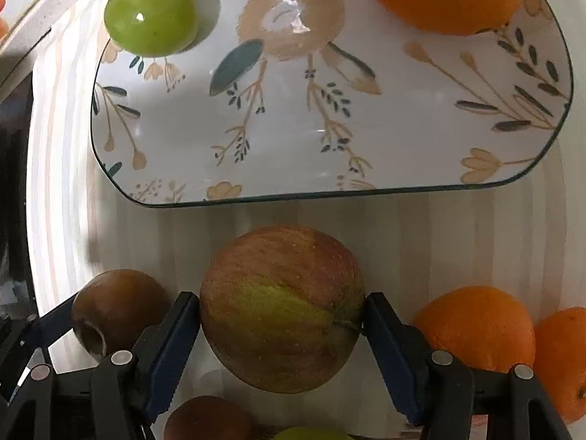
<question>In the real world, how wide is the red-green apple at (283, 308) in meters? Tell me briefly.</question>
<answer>0.056 metres wide.</answer>
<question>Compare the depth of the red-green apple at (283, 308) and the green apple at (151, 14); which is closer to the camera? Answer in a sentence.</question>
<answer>That would be the red-green apple.</answer>
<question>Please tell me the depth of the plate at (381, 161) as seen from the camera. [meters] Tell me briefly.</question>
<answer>Roughly 0.119 metres from the viewpoint.</answer>
